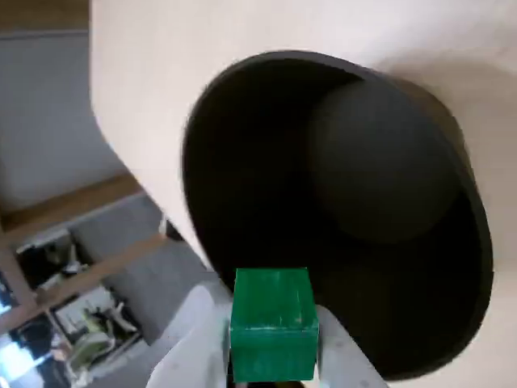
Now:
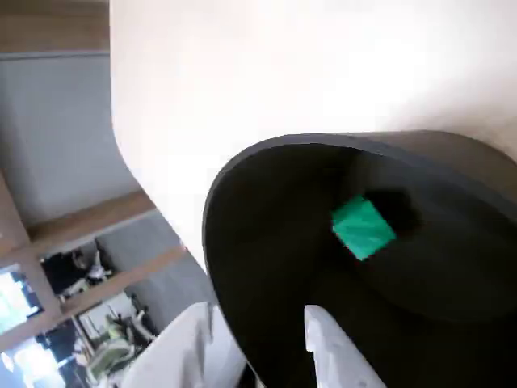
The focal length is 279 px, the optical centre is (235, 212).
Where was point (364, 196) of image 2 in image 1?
moved
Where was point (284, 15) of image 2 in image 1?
out of view
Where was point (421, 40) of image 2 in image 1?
out of view
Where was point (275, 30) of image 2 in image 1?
out of view
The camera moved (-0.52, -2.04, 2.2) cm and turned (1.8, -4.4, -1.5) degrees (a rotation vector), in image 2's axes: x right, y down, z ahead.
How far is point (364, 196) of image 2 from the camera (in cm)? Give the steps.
Same point in image 1: it moved, so can't triangulate
Depth by eye ~ 17.2 cm
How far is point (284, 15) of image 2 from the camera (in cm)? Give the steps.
Same point in image 1: out of view, so can't triangulate
Depth by eye ~ 17.2 cm
